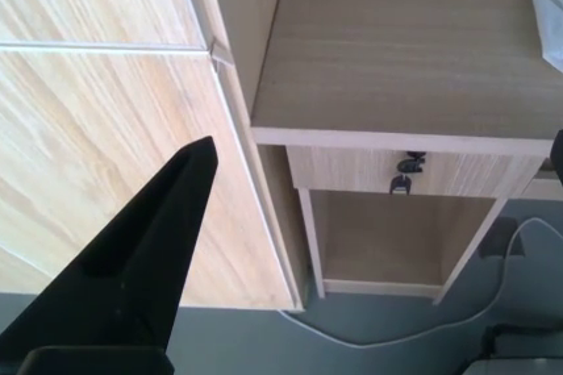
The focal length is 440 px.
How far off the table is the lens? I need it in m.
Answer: approx. 0.334 m
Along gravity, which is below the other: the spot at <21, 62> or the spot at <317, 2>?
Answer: the spot at <317, 2>
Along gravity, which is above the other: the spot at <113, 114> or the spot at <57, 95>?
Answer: the spot at <57, 95>
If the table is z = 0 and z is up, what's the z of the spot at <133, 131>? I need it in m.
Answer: approx. 0.000 m
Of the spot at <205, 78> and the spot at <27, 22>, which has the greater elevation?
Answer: the spot at <27, 22>
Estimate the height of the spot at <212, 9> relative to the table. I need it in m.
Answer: approx. 0.132 m
